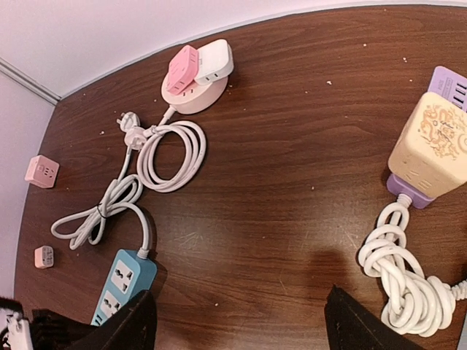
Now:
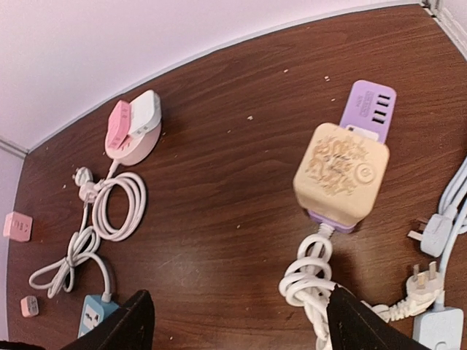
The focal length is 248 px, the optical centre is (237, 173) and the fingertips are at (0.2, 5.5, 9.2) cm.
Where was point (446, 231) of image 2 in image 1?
out of view
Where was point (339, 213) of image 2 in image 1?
[437, 178]
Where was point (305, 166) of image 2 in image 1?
[417, 126]
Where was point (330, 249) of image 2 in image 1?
[406, 220]
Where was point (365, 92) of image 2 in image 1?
[446, 78]
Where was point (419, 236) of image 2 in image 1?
out of view
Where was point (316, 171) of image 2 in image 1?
[427, 132]
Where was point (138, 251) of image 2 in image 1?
[188, 205]
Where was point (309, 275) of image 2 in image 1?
[391, 243]
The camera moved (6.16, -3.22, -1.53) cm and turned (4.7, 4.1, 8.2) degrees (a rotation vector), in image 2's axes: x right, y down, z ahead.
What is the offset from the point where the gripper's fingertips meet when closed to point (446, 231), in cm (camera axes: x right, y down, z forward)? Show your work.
Same point in image 1: out of view, so can't triangulate
Depth by eye ~ 15.4 cm
Right of the camera ~ 17.8 cm
Down from the camera ~ 4.9 cm
Offset = (right, down, depth) - fingertips = (17.8, 4.9, 15.4) - (0.2, 5.5, 9.2) = (17.6, -0.6, 6.2) cm
Between the fingers? no
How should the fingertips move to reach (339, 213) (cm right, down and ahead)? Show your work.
Same point in image 1: (437, 178)
Lens distortion: too large to triangulate
Depth by eye ~ 15.8 cm
Right of the camera ~ 7.0 cm
Down from the camera ~ 2.7 cm
Offset = (right, down, depth) - fingertips = (7.0, 2.7, 15.8) - (0.2, 5.5, 9.2) = (6.8, -2.8, 6.6) cm
Between the fingers? no
